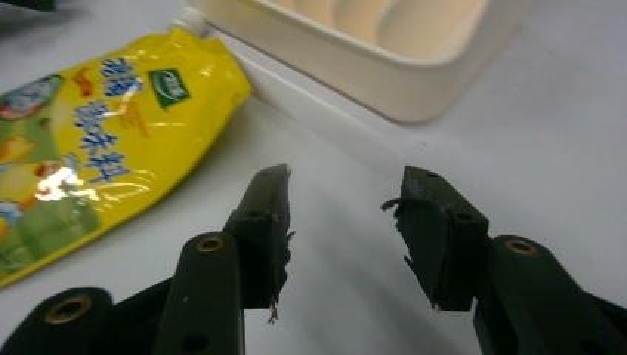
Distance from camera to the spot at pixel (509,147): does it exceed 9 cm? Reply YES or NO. YES
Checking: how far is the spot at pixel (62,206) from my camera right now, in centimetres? Depth: 16.3 cm.
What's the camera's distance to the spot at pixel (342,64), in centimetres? Estimated at 16.7 cm.
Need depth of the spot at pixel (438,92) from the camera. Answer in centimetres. Its depth is about 15.3 cm.
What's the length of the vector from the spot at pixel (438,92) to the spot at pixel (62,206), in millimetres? About 196 mm.
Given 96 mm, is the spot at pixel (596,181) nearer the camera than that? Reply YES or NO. NO
